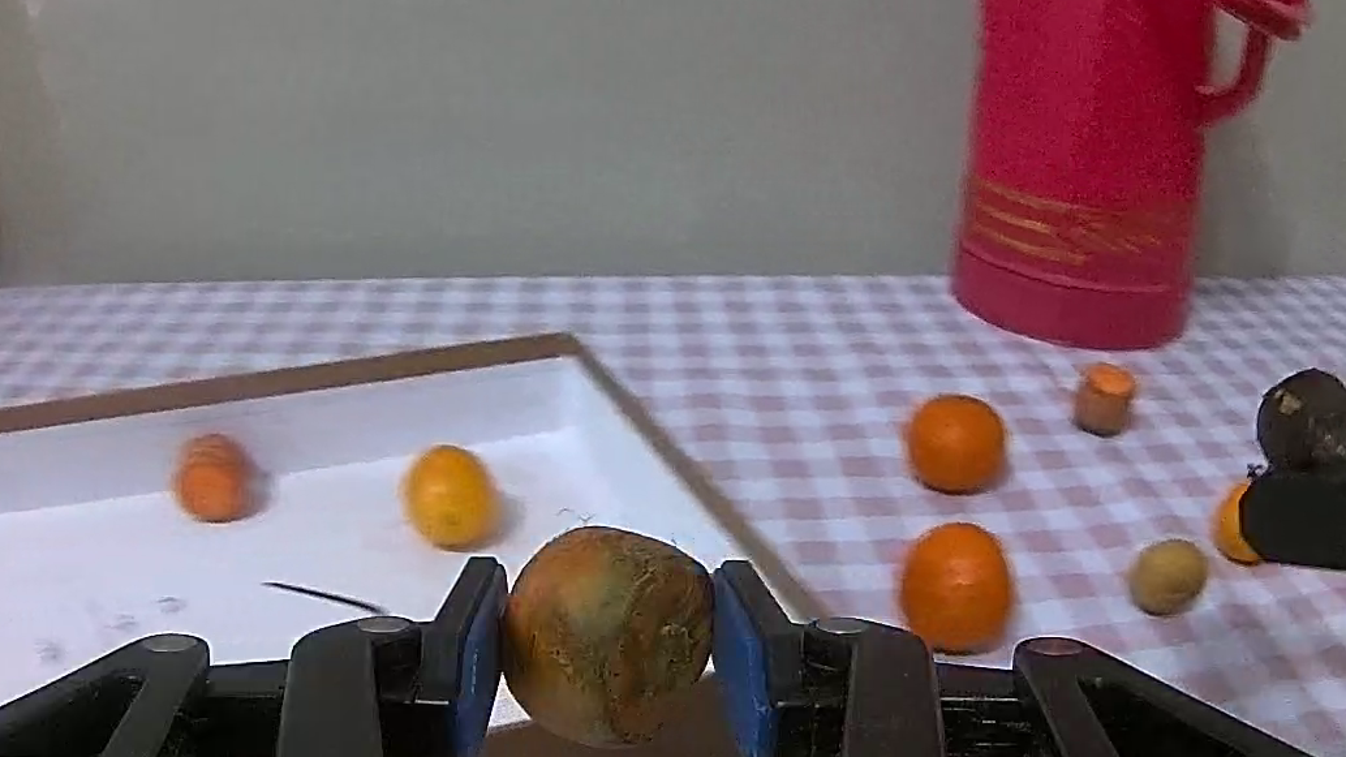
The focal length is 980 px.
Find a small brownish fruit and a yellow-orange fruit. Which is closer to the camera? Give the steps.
Small brownish fruit: pixel (1168, 576), depth ≈ 28.2 cm
Yellow-orange fruit: pixel (448, 495), depth ≈ 32.6 cm
Compare the depths: 28.2 < 32.6
Closer to the camera: small brownish fruit
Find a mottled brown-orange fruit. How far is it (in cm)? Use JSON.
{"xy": [607, 636], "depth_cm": 13.1}
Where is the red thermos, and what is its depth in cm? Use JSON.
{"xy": [1093, 35], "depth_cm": 44.5}
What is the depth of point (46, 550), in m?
0.318
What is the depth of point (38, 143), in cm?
60.7
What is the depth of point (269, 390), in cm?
36.6
